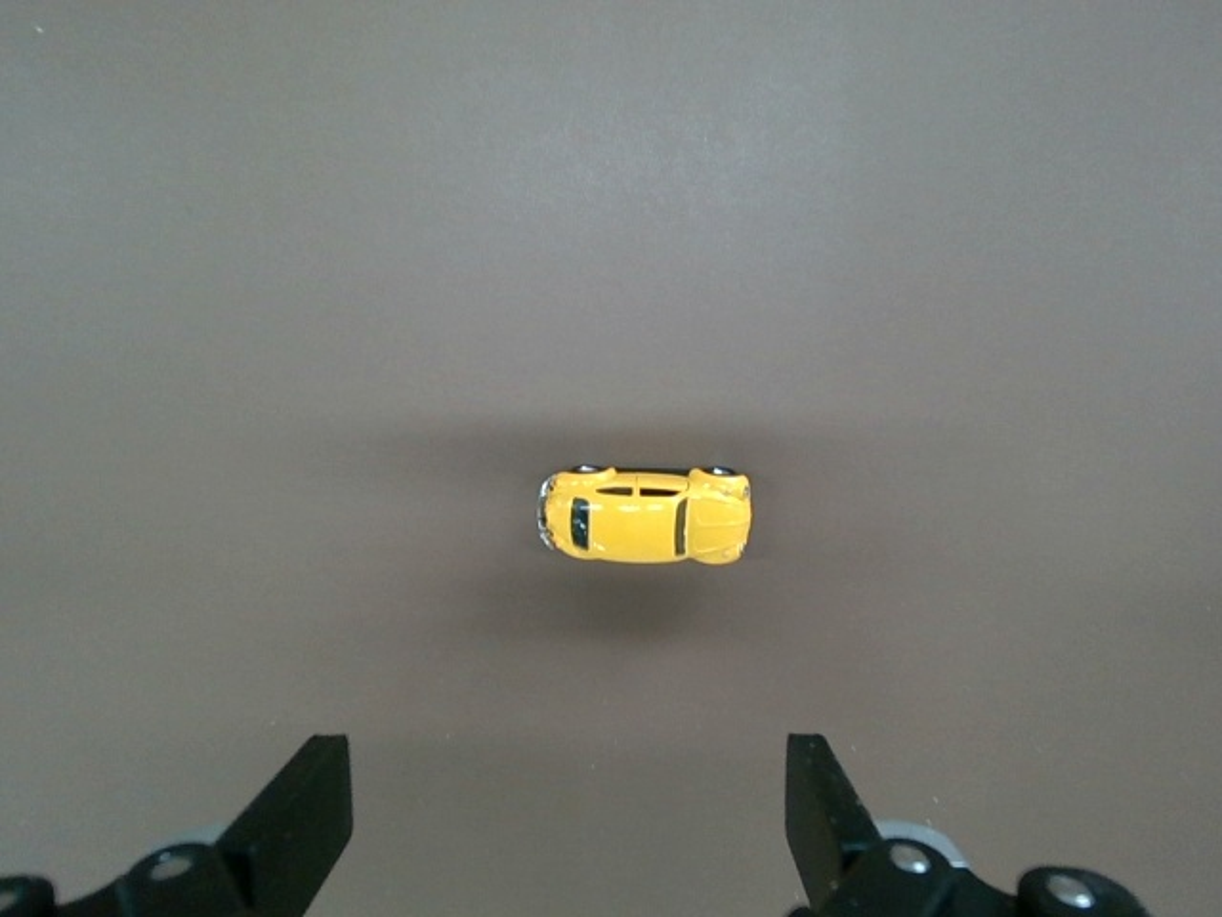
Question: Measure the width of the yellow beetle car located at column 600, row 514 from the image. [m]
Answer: 0.046 m

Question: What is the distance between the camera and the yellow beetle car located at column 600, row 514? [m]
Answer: 0.365 m

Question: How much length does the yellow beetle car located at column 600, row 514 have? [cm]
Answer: 10.9 cm

